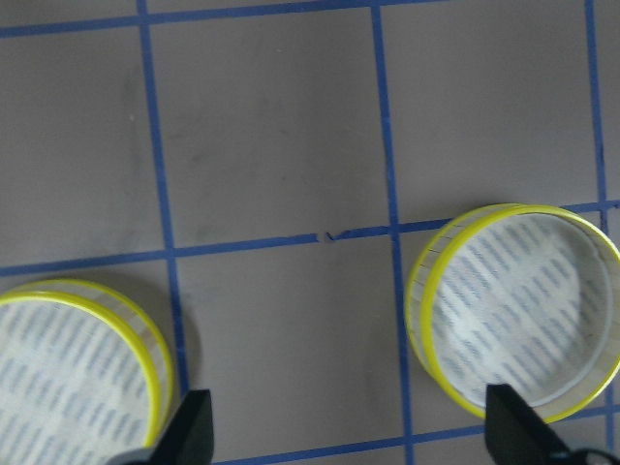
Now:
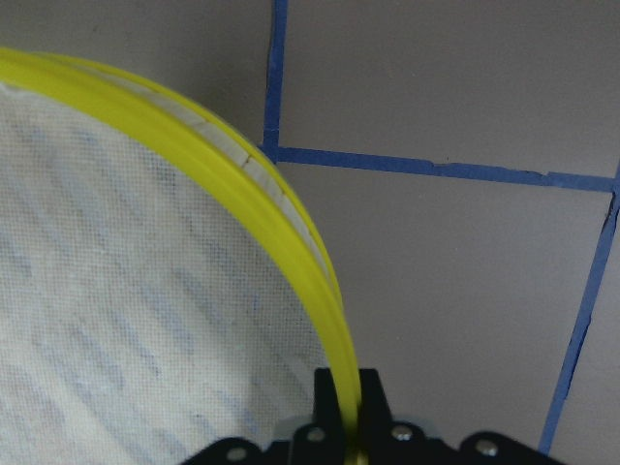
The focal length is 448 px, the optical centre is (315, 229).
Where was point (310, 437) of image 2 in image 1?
on the gripper
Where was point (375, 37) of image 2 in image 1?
[444, 151]
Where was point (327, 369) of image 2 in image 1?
moved
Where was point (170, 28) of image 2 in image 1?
[327, 169]
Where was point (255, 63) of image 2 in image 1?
[378, 178]
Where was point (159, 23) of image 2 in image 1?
[320, 167]
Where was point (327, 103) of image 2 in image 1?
[424, 192]
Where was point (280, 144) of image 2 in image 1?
[400, 222]
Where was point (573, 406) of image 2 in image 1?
out of view
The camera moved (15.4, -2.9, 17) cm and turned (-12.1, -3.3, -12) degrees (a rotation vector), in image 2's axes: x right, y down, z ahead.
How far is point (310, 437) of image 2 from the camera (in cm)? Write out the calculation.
Match in image 1: it moves with the camera, so can't triangulate
Estimated depth ≈ 11.2 cm
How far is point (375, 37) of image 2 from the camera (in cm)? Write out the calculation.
Match in image 1: (444, 151)
Lens distortion: small
Corrected for the turn = (444, 151) rotated by (12.1, 3.3, 12) degrees = (505, 81)
Disparity in x = 505 - 375 = 130 px
Pixels from centre = 505 - 315 = 190 px
Depth = (focal length * move right - pixels from centre * move ahead) / disparity = (448 * 15.4 - 190 * 17) / 130 = (6899.2 - 3230) / 130 = 3669.2 / 130 = 28.2 cm
